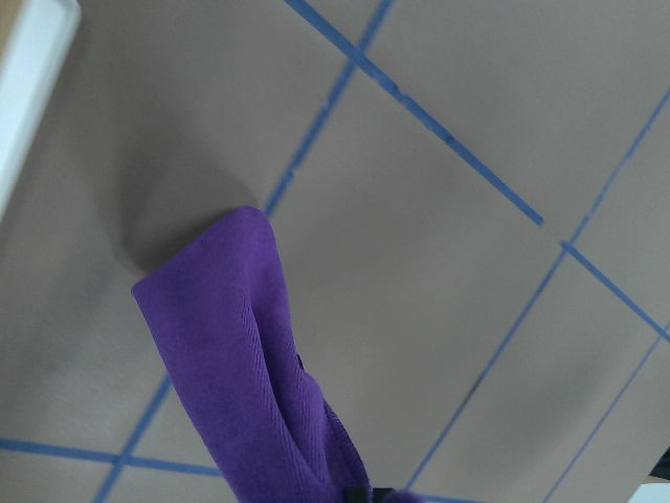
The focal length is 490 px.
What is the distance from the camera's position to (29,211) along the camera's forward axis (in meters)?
0.322

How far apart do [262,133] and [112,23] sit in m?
0.122

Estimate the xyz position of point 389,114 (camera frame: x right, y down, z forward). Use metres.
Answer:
(0.047, -0.122, 0.425)

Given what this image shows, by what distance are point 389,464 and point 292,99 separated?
47.4 centimetres

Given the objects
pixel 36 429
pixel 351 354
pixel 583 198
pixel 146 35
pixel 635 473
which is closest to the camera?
pixel 146 35

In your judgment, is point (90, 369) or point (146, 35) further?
point (90, 369)

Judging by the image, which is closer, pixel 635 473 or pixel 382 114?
pixel 382 114

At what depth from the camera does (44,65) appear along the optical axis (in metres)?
0.293

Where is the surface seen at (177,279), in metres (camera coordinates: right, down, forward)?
(-0.117, 0.018, 0.362)

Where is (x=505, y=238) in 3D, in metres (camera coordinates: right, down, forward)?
(0.196, -0.018, 0.563)

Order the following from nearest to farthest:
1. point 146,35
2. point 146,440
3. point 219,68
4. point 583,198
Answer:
1. point 146,35
2. point 219,68
3. point 146,440
4. point 583,198

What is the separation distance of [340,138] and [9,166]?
0.238m

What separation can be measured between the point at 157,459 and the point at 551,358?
55.1 cm

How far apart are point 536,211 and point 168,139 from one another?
0.421 meters

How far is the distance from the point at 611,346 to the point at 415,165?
55.4cm

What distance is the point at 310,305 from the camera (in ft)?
1.526

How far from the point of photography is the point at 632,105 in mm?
580

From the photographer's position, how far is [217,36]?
33.5cm

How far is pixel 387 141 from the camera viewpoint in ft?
1.427

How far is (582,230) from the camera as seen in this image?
2.062 ft

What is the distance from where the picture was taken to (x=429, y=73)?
0.428 metres

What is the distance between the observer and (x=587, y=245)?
0.649 meters

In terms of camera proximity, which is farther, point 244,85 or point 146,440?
point 146,440
